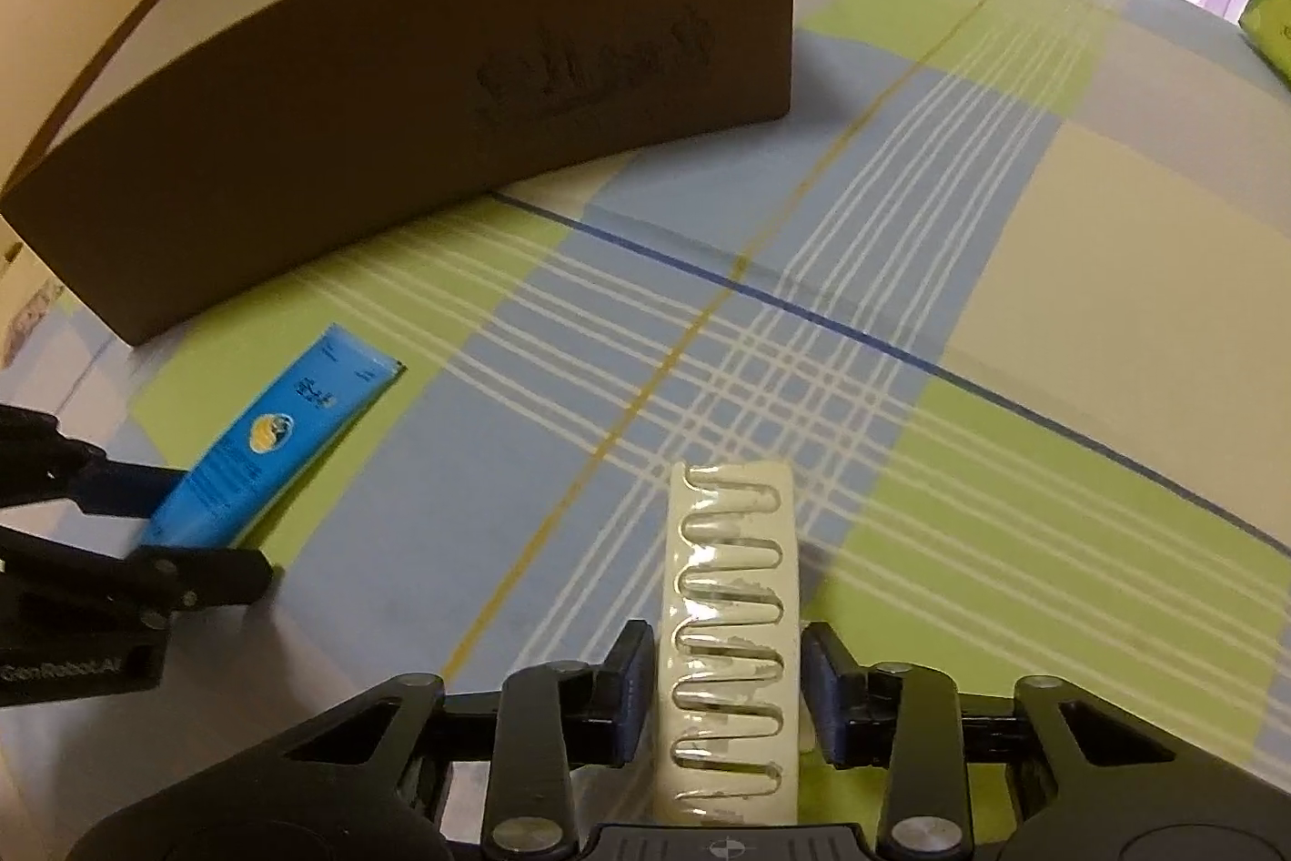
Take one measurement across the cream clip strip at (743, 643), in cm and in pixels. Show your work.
True span ~ 2.5 cm
Edge pixels: (659, 643), (799, 643)
Apparent span = 799 - 659 = 140 px
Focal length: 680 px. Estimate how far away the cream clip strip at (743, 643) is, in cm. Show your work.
Depth = focal length * true span / apparent span = 680 * 2.5 / 140 = 12.1 cm
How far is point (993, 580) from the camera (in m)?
0.179
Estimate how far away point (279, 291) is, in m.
0.245
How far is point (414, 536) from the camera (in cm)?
19.3
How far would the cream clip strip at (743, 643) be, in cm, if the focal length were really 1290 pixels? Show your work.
Depth = focal length * true span / apparent span = 1290 * 2.5 / 140 = 23.0 cm
